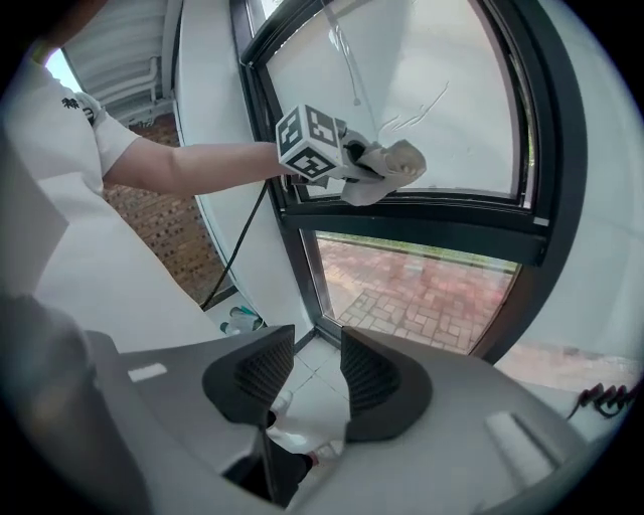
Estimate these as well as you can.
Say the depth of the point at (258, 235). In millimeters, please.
I'd say 675 millimetres.

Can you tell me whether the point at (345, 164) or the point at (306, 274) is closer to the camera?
The point at (345, 164) is closest.

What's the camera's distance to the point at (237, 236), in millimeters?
It's 617 millimetres away.

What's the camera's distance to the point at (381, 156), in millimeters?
Estimated at 209 millimetres.

